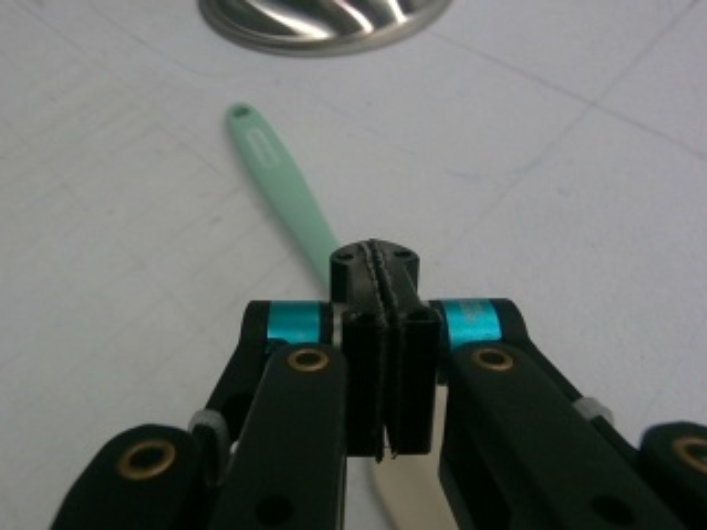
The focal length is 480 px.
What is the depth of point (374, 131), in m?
0.20
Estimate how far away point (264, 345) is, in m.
0.08
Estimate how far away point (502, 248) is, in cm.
16.7
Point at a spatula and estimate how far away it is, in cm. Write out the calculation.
Position in the image: (279, 175)
Edges: (267, 205), (304, 181)
Apparent span = sqrt((304 - 267)**2 + (205 - 181)**2) = 44 px
Actual span ~ 1.7 cm
Depth = focal length * actual span / apparent span = 480 * 1.7 / 44 = 18.5 cm
